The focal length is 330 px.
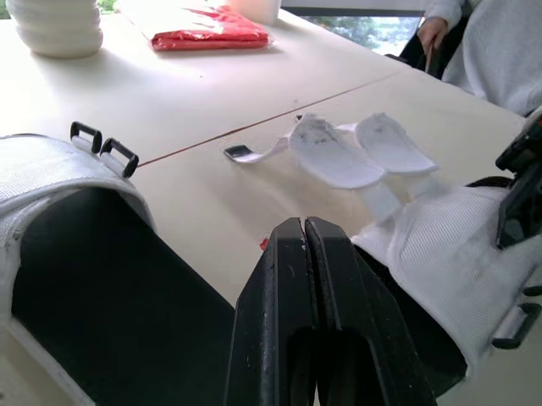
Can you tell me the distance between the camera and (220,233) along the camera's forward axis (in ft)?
0.805

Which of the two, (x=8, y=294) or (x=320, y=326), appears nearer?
(x=320, y=326)

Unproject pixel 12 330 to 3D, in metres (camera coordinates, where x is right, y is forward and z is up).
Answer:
(-0.119, 0.150, -0.057)

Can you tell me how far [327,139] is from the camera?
284mm

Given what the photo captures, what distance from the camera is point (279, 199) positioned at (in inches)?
11.17

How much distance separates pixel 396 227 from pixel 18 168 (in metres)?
0.213

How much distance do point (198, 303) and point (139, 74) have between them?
1.141 feet

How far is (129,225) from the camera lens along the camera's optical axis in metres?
0.203

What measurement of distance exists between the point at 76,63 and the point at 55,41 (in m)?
0.032

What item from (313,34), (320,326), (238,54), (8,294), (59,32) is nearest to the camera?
(320,326)

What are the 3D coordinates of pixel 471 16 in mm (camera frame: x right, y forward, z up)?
(489, 812, 467)

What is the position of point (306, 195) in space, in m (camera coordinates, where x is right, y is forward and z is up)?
(0.029, 0.292, 0.008)

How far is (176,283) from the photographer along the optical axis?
7.25 inches

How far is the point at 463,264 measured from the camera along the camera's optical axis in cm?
17.6

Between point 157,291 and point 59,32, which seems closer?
point 157,291

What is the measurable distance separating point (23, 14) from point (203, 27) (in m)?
0.249

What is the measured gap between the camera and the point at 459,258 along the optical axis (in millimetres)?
177

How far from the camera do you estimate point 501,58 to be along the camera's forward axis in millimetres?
783

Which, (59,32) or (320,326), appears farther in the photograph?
(59,32)

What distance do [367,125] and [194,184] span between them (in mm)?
161

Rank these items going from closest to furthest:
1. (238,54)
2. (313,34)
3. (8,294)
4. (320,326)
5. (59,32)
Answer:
(320,326), (8,294), (59,32), (238,54), (313,34)

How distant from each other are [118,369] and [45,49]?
1.393 feet

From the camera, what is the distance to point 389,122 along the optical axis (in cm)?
30.2
